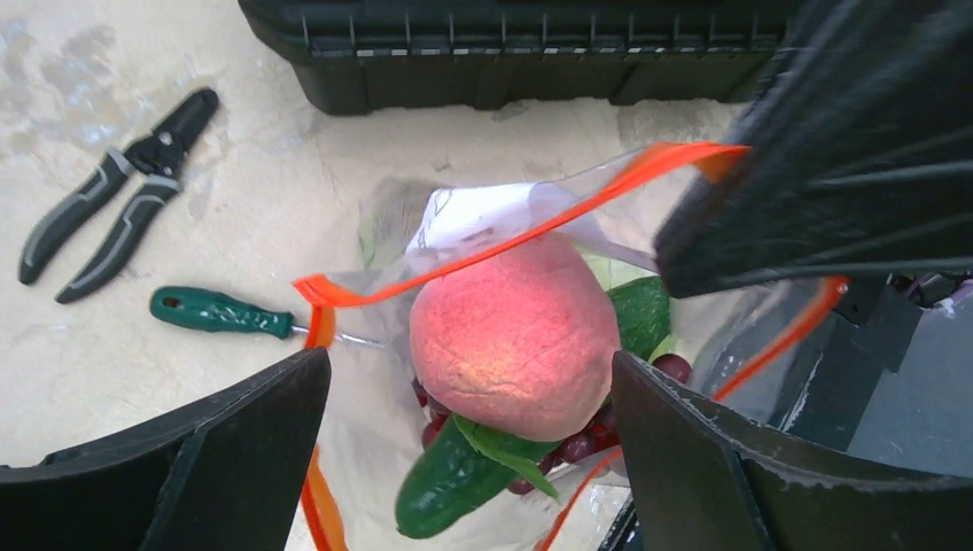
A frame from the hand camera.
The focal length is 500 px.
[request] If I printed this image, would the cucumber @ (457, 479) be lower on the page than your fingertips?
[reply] Yes
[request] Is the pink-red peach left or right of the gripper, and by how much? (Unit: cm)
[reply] Right: 1.3 centimetres
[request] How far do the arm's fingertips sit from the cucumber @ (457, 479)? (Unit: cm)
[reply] 6.4 centimetres
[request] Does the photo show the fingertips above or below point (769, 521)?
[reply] Above
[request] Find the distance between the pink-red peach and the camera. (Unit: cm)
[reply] 15.5 centimetres
